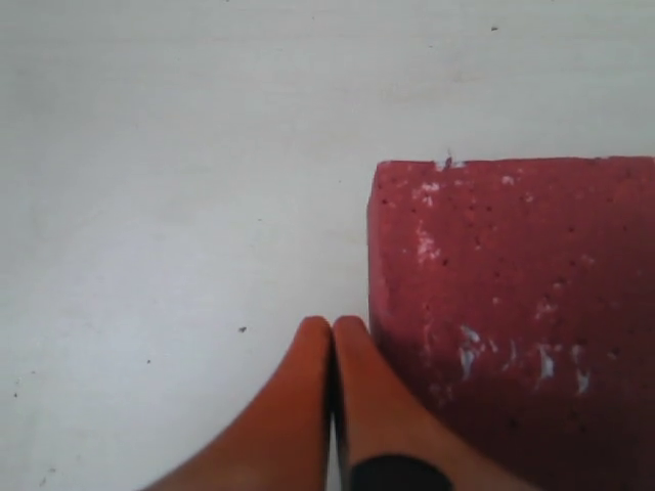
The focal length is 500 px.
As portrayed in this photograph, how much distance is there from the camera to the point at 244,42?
0.188 m

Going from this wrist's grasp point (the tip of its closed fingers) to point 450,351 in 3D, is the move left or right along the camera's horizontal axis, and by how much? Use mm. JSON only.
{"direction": "right", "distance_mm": 25}

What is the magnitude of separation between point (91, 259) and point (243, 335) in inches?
2.31

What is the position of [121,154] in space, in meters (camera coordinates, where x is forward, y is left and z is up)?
(0.181, 0.073, 0.024)

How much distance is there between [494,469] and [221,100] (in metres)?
0.154

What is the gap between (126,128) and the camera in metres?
0.183

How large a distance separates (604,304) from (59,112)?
0.183 metres

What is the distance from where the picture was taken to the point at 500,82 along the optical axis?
0.181 m

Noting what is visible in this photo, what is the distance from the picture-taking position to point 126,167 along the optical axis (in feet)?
0.591

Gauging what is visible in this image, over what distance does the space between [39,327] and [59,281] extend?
16 mm

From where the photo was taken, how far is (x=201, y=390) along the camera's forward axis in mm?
164

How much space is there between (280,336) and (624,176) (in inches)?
4.25

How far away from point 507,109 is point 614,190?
0.243ft

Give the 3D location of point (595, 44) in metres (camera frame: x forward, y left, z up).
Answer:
(0.182, -0.096, 0.064)

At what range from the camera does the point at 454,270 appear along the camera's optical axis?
0.364ft

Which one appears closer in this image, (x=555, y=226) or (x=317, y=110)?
(x=555, y=226)

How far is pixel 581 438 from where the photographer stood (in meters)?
0.102

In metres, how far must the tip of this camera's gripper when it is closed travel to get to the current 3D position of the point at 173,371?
0.071

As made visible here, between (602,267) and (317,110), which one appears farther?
(317,110)

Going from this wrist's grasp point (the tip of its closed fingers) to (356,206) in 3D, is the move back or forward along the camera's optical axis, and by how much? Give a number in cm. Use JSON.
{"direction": "forward", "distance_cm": 5.4}

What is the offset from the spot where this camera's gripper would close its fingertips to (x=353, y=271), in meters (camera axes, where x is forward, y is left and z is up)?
(0.049, -0.008, 0.015)

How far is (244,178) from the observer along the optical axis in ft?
0.582

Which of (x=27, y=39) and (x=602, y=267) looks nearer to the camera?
(x=602, y=267)

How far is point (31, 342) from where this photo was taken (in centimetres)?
16.9

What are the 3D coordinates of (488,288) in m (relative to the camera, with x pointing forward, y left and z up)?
(0.109, -0.035, -0.014)
